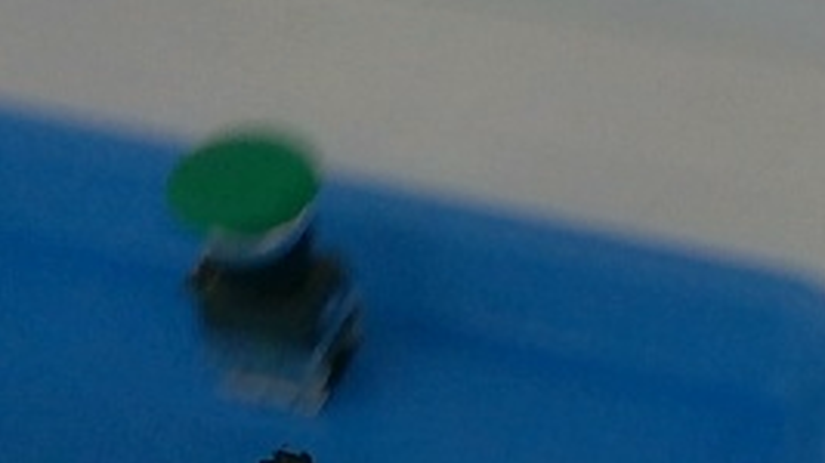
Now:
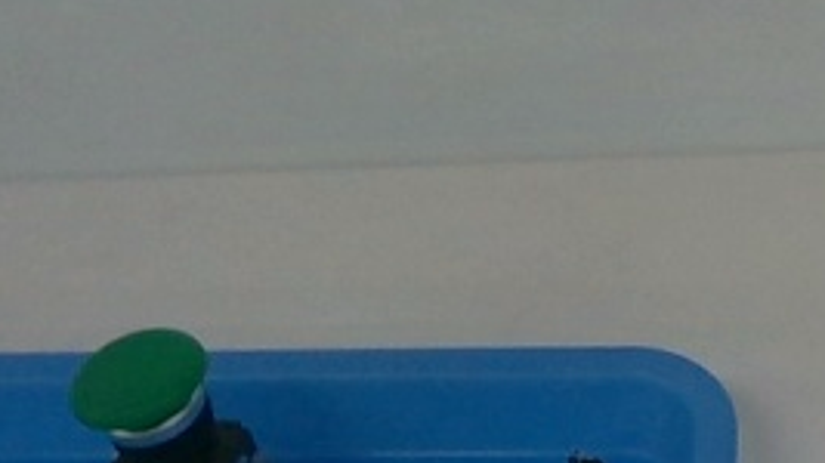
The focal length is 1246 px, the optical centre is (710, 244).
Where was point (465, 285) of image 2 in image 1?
[599, 156]
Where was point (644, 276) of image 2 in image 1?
[796, 189]
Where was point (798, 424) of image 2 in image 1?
out of view
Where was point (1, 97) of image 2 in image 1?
out of view
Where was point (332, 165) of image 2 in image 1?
out of view
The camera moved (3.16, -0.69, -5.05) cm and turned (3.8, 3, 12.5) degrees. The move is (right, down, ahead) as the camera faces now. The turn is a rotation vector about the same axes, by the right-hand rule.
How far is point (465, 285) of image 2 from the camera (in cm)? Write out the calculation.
Match in image 1: (599, 156)
Lens distortion: small
Corrected for the turn = (599, 156) rotated by (-3.8, -3, -12.5) degrees = (526, 271)
Parallax in x = 526 - 465 = 61 px
Pixels from centre = 526 - 710 = -184 px
Depth = (focal length * move right - pixels from centre * move ahead) / parallax = (1246 * 3.16 - (-184) * (-5.05)) / 61 = (3937.36 - 929.2) / 61 = 3008.16 / 61 = 49.3 cm
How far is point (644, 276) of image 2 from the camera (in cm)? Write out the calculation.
Match in image 1: (796, 189)
Lens distortion: small
Corrected for the turn = (796, 189) rotated by (-3.8, -3, -12.5) degrees = (726, 261)
Parallax in x = 726 - 644 = 82 px
Pixels from centre = 726 - 710 = 16 px
Depth = (focal length * move right - pixels from centre * move ahead) / parallax = (1246 * 3.16 - 16 * (-5.05)) / 82 = (3937.36 - (-80.8)) / 82 = 4018.16 / 82 = 49.0 cm
